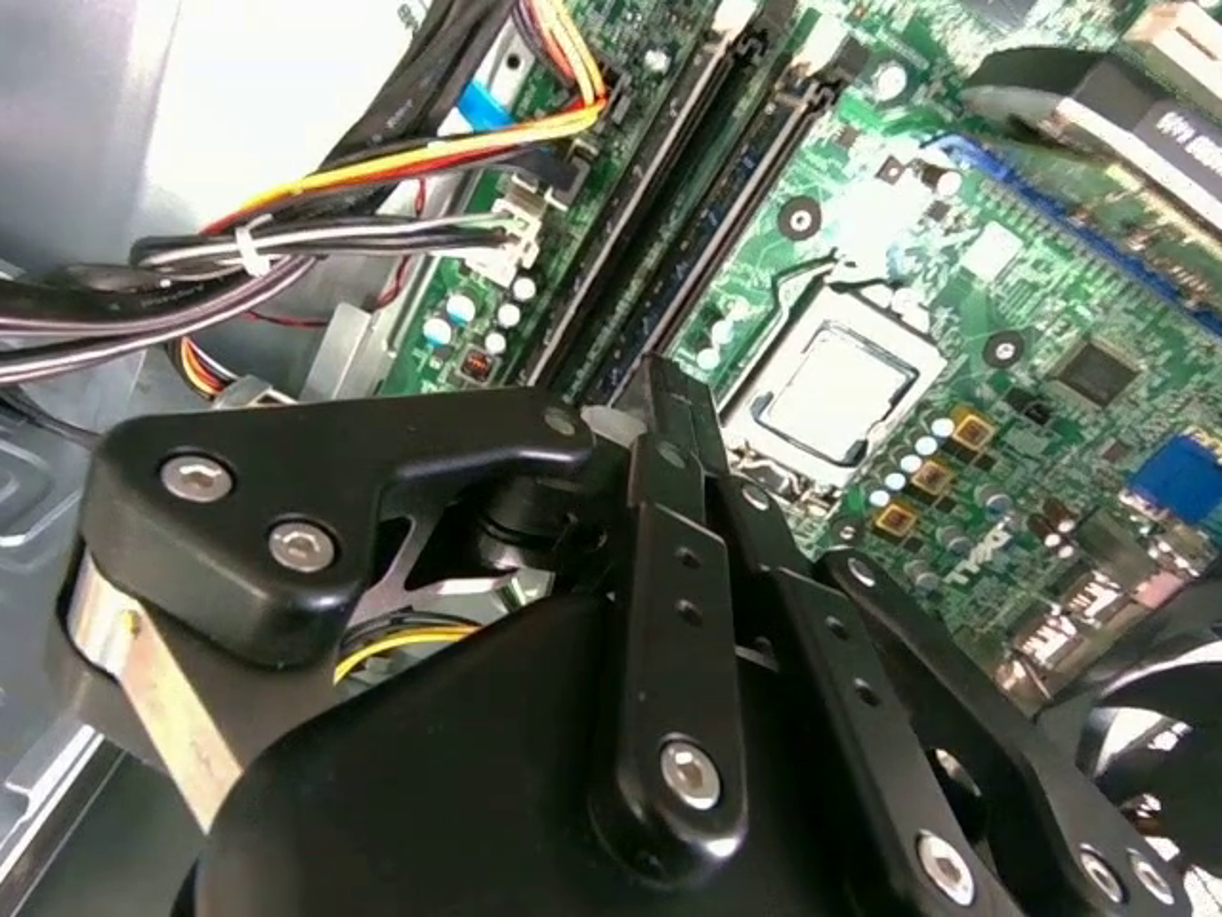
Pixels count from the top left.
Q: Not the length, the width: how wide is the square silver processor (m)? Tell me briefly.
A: Maybe 0.057 m.
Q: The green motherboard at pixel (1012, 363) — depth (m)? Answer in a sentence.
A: The depth is 0.225 m.
